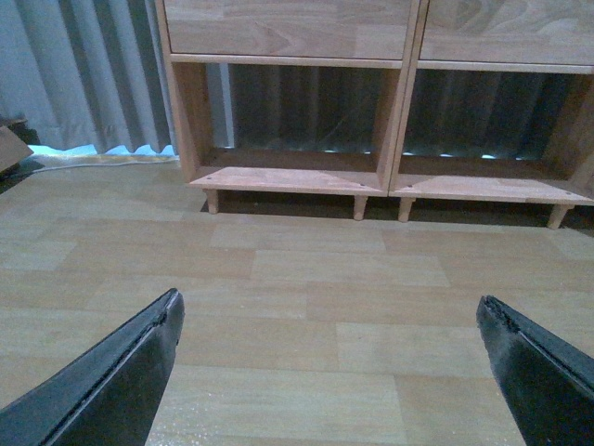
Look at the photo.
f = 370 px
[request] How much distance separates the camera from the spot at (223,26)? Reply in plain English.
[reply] From the lens, the spot at (223,26) is about 87.5 cm away.
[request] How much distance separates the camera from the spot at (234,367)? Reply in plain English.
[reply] From the lens, the spot at (234,367) is about 69.5 cm away.
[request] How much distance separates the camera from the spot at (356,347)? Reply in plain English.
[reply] From the lens, the spot at (356,347) is about 74.0 cm away.
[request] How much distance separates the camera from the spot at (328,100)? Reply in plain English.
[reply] From the lens, the spot at (328,100) is about 135.7 cm away.
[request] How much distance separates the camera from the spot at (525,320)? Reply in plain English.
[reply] From the lens, the spot at (525,320) is about 8.7 cm away.
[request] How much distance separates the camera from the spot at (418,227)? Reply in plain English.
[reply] From the lens, the spot at (418,227) is about 112.4 cm away.
